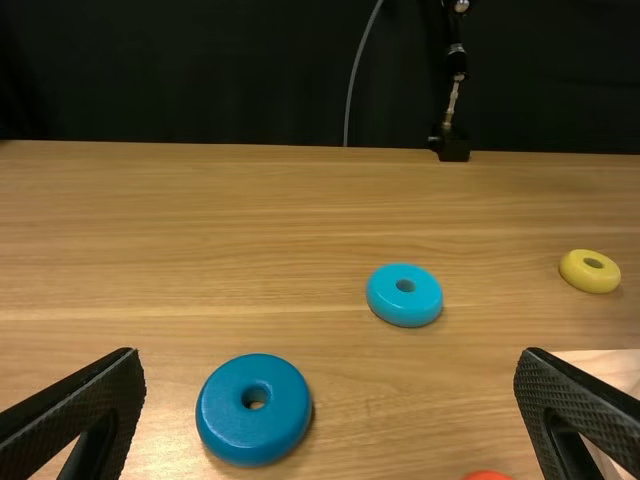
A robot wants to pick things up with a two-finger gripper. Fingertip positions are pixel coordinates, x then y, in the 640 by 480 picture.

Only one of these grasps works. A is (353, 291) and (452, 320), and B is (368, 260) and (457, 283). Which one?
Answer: A

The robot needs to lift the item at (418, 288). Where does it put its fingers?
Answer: [[354, 287], [454, 313]]

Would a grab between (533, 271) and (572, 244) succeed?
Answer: No

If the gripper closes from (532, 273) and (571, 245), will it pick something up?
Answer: No

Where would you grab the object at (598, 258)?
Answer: [[547, 259], [628, 295]]

